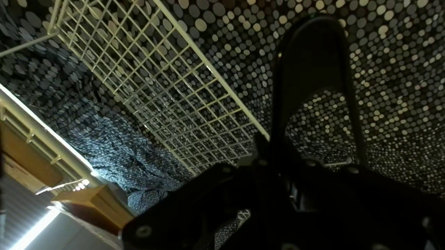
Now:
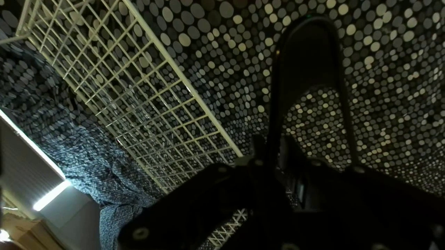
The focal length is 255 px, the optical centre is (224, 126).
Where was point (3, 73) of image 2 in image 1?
[29, 72]
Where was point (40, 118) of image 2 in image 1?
[65, 113]
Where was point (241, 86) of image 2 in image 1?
[257, 65]
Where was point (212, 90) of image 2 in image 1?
[229, 72]
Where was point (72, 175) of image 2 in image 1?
[99, 165]
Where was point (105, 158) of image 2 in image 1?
[129, 147]
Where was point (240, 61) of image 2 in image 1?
[255, 41]
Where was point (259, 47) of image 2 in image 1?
[273, 25]
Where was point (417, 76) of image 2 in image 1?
[432, 41]
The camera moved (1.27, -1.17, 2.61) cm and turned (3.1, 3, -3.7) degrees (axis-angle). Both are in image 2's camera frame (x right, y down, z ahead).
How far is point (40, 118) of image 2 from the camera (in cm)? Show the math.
Same point in image 1: (65, 113)
Lens distortion: small
Without the rotation = (65, 113) rotated by (-3.1, -3, 3.7) degrees = (47, 116)
Parallax in x = 47 − 40 = 7 px, too small to triangulate
Depth by eye ≈ 102.8 cm
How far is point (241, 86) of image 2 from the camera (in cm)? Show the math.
Same point in image 1: (257, 65)
Lens distortion: small
Without the rotation = (257, 65) rotated by (-3.1, -3, 3.7) degrees = (247, 81)
Parallax in x = 247 − 241 = 6 px, too small to triangulate
Depth by eye ≈ 46.2 cm
